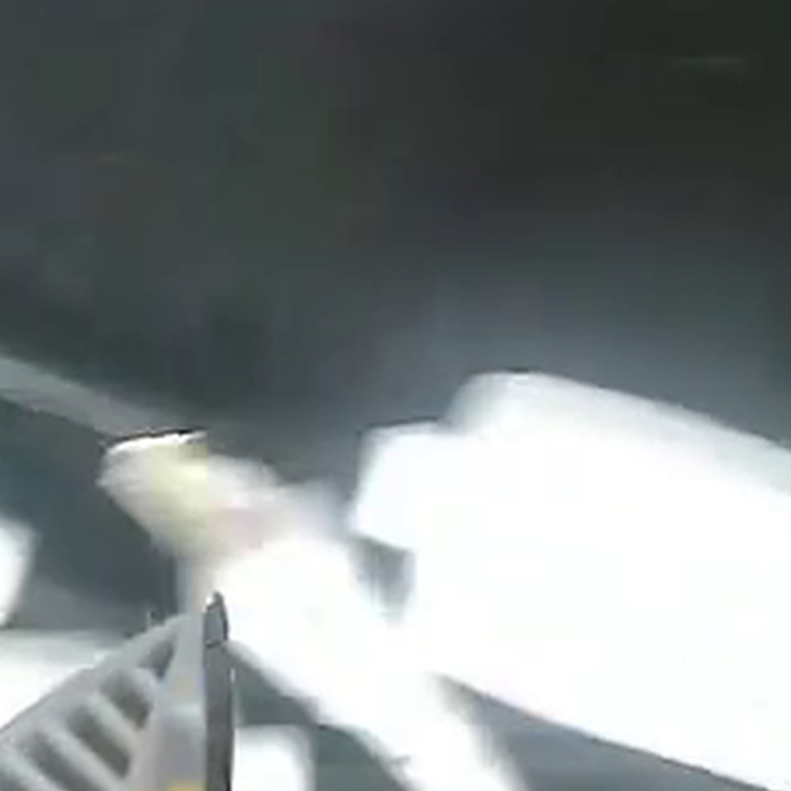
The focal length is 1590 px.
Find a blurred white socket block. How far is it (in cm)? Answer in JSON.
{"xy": [659, 589], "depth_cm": 15.1}
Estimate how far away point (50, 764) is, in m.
0.108
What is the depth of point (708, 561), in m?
0.150
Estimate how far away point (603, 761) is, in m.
0.163
